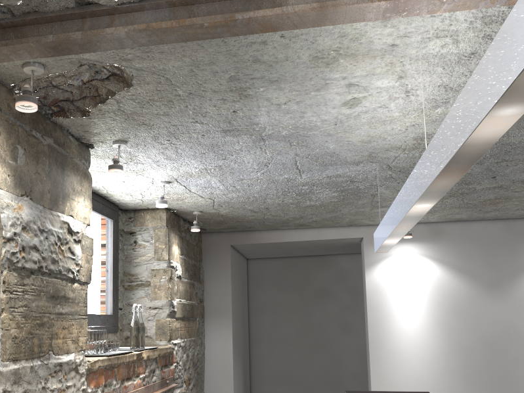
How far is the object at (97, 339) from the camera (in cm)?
327.5
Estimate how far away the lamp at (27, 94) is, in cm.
203.4
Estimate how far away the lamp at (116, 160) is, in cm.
291.6
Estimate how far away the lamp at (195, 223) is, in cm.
477.4
